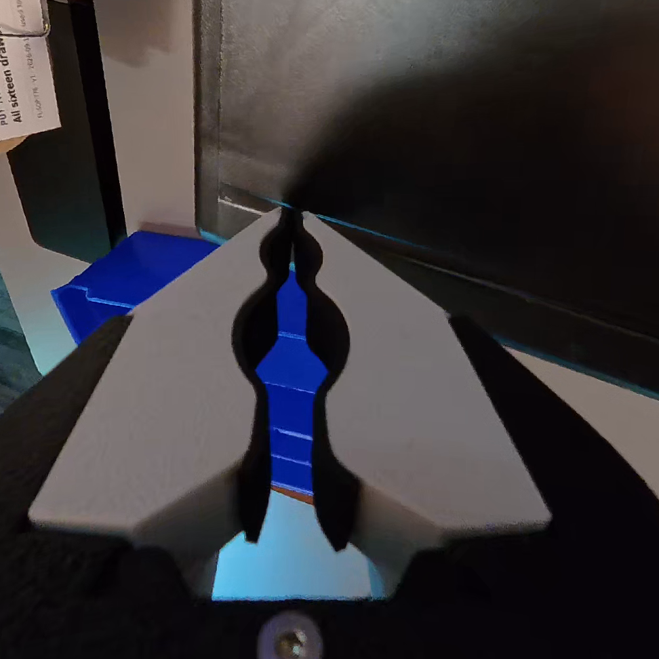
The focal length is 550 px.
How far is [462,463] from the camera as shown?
7.5 cm

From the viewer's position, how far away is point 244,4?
0.11 m

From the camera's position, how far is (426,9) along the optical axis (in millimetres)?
103

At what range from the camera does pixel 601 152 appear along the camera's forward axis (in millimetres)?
114

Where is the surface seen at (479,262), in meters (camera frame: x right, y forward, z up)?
(0.038, 0.142, 0.018)

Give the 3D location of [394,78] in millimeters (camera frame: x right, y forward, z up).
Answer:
(14, 115, 55)

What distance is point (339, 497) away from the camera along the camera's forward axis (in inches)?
3.05

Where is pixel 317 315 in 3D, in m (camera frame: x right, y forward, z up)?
(-0.003, 0.107, 0.003)

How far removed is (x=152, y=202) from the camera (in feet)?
1.49

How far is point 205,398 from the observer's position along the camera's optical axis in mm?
81

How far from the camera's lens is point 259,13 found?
0.11 m

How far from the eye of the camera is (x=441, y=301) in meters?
0.16
